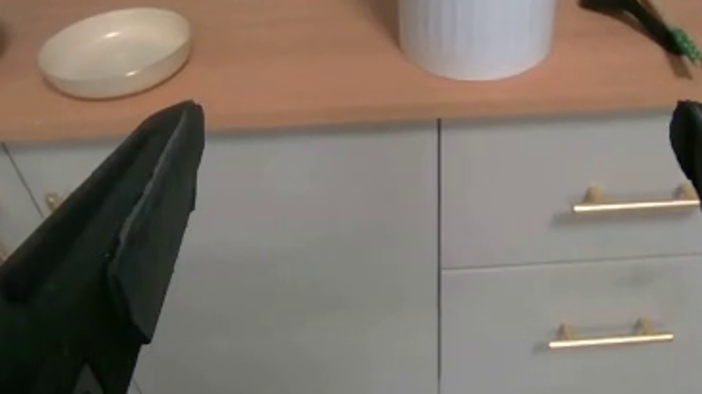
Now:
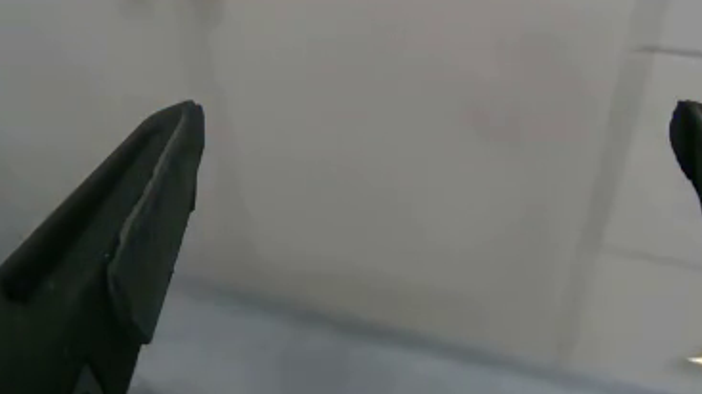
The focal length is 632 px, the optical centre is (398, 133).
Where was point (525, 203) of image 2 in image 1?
[391, 366]
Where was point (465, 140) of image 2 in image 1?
[338, 339]
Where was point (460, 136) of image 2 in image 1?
[333, 337]
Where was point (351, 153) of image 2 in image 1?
[251, 359]
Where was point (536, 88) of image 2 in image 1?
[381, 304]
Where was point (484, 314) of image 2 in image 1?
out of view
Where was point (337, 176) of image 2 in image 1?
[243, 374]
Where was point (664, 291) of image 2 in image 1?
out of view
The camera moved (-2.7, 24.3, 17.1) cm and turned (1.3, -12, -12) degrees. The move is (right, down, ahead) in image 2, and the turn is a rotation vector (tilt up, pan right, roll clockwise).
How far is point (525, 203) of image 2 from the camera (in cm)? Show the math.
Match in image 1: (391, 366)
Lens distortion: small
With the camera's turn undone = (391, 366) rotated by (-1.3, 12, 12) degrees = (473, 393)
Shift in y = 393 − 203 = 190 px
Pixels from centre = 393 − 133 = 260 px
Depth = (focal length × move down − pixels from centre × move ahead) / shift = (632 × 24.3 − 260 × 17.1) / 190 = (15357.6 − 4446) / 190 = 10911.6 / 190 = 57.4 cm
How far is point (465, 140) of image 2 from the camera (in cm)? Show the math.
Match in image 1: (338, 339)
Lens distortion: small
With the camera's turn undone = (338, 339) rotated by (-1.3, 12, 12) degrees = (427, 351)
Shift in y = 351 − 140 = 211 px
Pixels from centre = 351 − 133 = 218 px
Depth = (focal length × move down − pixels from centre × move ahead) / shift = (632 × 24.3 − 218 × 17.1) / 211 = (15357.6 − 3727.8) / 211 = 11629.8 / 211 = 55.1 cm
